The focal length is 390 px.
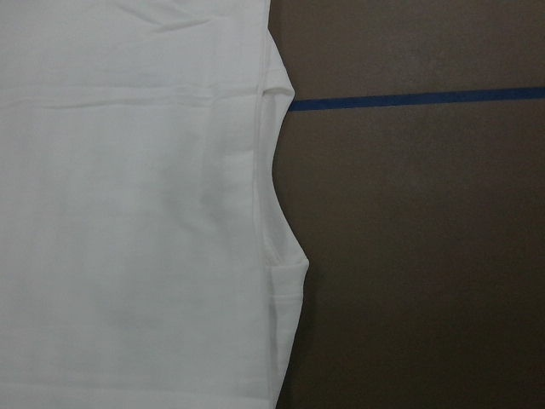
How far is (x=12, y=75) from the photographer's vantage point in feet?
1.268

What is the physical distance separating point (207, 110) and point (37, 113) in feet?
0.538

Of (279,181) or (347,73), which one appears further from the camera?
(347,73)

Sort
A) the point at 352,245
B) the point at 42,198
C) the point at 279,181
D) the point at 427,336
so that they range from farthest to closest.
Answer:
the point at 42,198 > the point at 279,181 > the point at 352,245 > the point at 427,336

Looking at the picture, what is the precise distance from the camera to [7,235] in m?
0.325

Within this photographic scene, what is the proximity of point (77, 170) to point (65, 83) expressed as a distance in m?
0.098

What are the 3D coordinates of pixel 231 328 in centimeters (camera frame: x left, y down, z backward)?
(2.9, 8.7, -27.4)

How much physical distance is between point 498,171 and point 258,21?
0.798 feet

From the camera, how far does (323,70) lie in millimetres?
338

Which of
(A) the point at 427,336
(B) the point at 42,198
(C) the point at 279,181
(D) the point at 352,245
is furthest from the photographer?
(B) the point at 42,198

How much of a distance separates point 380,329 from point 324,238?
0.072 meters

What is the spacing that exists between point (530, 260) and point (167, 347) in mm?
255

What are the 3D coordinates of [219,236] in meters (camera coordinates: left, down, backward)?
(0.041, 0.025, -0.297)

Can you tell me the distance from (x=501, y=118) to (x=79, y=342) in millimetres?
357

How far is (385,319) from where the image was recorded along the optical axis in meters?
0.264

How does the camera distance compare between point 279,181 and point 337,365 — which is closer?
point 337,365

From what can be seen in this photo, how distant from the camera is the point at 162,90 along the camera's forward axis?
35.3 cm

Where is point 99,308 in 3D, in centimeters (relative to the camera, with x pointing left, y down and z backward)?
(13.0, 7.9, -29.3)

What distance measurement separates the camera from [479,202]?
0.280 metres

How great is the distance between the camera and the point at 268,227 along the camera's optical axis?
0.294 m

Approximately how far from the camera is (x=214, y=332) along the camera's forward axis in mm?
275

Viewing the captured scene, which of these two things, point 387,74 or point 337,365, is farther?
point 387,74

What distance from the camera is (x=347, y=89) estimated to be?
328 millimetres
